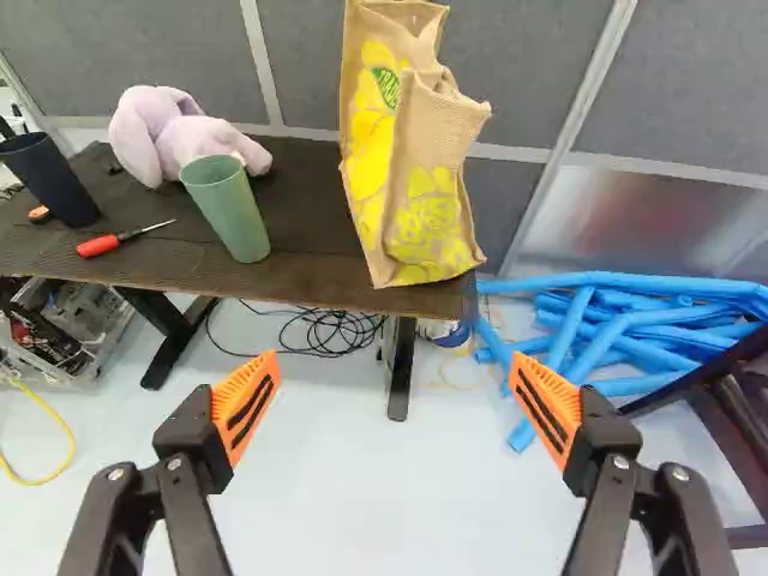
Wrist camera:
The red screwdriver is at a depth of 524 mm.
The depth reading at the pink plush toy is 586 mm.
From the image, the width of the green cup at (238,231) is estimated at 80 mm.
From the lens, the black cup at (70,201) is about 546 mm away.
